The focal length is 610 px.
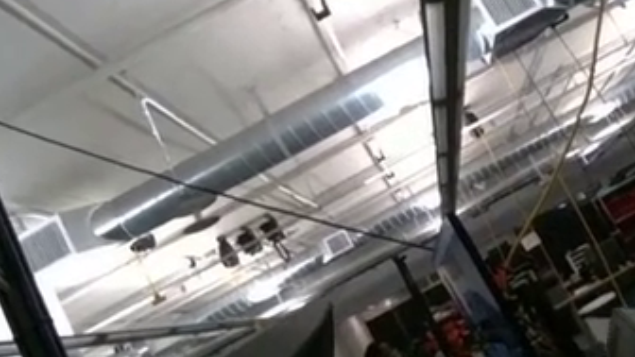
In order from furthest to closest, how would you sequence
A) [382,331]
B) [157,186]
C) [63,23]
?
1. [382,331]
2. [157,186]
3. [63,23]

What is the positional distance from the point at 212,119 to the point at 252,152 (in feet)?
1.393

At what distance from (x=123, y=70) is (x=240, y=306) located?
2.796 metres

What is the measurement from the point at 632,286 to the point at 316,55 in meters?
3.411

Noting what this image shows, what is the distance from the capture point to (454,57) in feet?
8.935

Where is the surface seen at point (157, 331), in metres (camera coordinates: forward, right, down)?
(5.217, -1.287, 1.264)

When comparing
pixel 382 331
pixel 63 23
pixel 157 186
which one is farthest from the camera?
pixel 382 331

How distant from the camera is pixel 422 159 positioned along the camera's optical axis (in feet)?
18.337

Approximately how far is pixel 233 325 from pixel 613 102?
3944 millimetres

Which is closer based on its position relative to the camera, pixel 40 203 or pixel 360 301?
pixel 40 203

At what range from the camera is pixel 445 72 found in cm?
289.4

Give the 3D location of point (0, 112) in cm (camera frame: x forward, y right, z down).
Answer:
(321.6, -148.0, -30.4)

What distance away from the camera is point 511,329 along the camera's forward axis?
3.356 ft

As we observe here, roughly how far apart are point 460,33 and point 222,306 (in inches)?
147.57

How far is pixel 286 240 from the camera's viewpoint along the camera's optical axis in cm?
567.8

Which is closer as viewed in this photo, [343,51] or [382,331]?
[343,51]

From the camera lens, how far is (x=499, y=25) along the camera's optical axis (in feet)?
11.712

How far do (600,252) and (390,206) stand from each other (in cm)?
193.8

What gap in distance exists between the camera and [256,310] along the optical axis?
18.223 ft

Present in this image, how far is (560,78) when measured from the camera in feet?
16.917

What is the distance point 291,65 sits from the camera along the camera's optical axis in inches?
151.63

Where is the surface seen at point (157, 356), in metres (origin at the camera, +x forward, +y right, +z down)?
(5.214, -1.292, 1.469)
